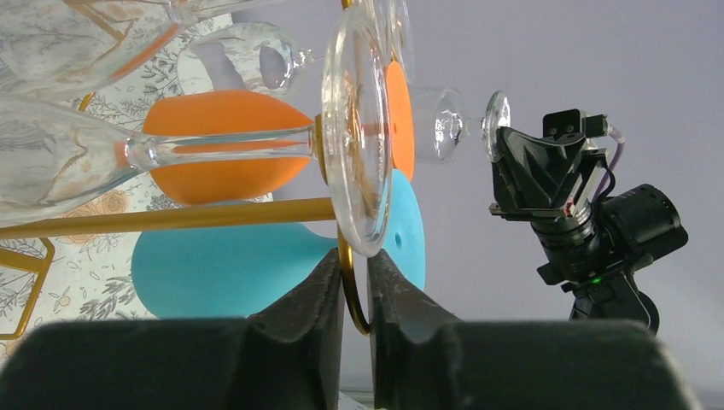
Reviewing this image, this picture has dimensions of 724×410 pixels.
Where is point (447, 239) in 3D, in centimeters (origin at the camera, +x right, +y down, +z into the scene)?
(16.0, 5.8, 70.0)

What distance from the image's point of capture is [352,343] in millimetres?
815

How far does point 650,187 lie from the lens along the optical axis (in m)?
0.372

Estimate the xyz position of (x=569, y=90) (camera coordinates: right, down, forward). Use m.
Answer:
(0.326, -0.187, 0.578)

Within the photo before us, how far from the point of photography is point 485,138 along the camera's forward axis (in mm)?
302

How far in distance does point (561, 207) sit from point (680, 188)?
421 millimetres

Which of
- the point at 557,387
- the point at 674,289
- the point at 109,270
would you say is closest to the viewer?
the point at 557,387

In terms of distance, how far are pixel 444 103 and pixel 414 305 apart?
0.254 metres

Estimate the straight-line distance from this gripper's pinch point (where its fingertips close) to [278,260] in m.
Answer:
0.082

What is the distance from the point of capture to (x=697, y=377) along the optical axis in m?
0.651

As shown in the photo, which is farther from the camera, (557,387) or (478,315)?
(478,315)

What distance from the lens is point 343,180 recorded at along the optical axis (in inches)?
4.06

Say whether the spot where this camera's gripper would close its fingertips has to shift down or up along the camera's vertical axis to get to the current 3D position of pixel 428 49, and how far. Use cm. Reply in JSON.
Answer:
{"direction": "up", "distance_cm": 28.6}

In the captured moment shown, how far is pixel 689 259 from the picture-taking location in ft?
1.949

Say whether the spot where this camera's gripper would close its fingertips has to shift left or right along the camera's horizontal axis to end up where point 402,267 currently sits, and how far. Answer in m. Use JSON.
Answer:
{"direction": "right", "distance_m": 0.023}

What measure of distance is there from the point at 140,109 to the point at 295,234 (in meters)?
0.353

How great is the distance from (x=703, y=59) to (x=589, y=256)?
0.399 meters

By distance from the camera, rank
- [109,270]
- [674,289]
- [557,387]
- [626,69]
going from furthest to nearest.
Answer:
1. [674,289]
2. [626,69]
3. [109,270]
4. [557,387]

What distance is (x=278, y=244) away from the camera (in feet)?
0.706

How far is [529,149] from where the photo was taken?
0.318m

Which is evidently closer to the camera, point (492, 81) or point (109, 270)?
point (109, 270)

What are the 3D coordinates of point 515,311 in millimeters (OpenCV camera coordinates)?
(291, 197, 702)

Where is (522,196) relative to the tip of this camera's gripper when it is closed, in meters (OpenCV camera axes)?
(0.145, -0.030, 0.178)

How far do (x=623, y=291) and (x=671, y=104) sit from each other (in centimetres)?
37.0

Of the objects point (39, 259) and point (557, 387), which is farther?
point (39, 259)

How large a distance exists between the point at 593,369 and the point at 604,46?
0.673 m

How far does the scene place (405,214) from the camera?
21.2cm
